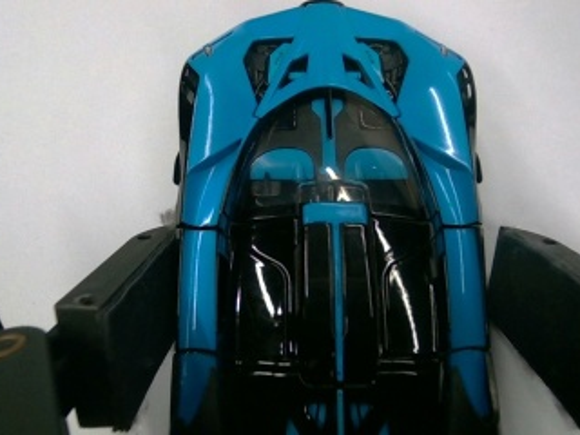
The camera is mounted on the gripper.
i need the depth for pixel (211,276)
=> Roughly 7.1 centimetres
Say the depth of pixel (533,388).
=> Roughly 8.9 centimetres
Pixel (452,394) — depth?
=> Roughly 6.7 centimetres
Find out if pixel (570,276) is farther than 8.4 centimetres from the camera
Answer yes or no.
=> No
